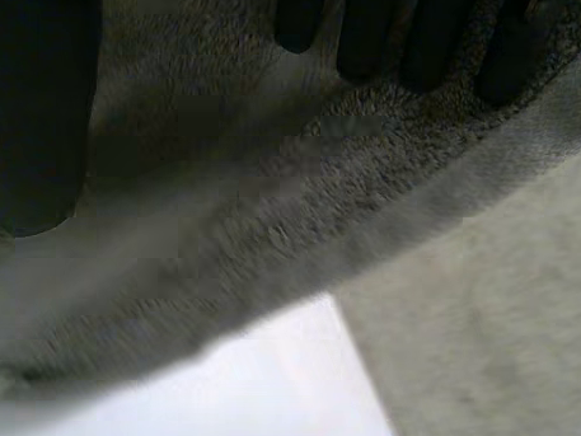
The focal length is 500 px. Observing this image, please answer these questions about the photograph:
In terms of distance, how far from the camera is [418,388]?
643 millimetres

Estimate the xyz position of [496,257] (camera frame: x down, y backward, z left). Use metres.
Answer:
(0.046, -0.585, -0.241)

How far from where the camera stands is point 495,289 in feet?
1.933

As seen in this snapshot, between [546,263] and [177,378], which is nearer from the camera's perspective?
[177,378]

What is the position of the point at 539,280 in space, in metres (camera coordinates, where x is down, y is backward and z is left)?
(0.071, -0.567, -0.283)

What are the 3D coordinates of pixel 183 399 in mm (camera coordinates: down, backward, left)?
(135, -380, 79)

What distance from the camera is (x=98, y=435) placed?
31.2cm

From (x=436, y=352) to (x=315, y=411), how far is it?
0.628 feet

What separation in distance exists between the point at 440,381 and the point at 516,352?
100 mm

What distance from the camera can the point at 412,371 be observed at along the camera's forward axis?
0.644 metres

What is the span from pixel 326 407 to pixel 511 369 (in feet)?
0.749

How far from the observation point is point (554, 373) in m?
0.570

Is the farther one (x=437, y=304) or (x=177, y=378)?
(x=437, y=304)

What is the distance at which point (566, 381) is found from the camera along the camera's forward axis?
0.566 m

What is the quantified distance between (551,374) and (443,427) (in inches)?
5.85

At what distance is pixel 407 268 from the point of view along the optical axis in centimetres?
63.4

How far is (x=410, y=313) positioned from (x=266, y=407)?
0.838 feet

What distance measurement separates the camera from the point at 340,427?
548 mm

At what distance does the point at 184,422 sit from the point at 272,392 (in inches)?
4.65

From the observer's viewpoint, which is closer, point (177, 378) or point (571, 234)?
point (177, 378)

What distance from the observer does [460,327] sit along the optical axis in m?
0.612
